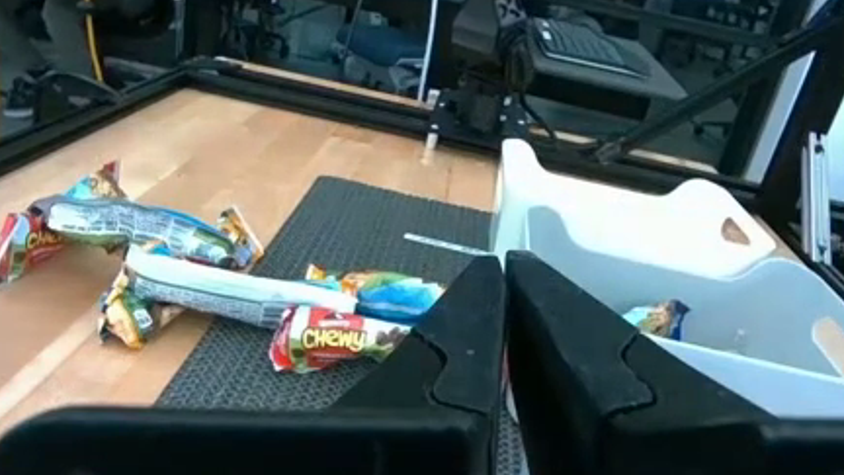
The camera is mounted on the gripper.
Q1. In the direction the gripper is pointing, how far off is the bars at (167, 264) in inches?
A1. 9.3

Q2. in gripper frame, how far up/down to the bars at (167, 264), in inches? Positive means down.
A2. 5.0

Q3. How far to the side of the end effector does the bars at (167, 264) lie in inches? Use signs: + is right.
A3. -6.5

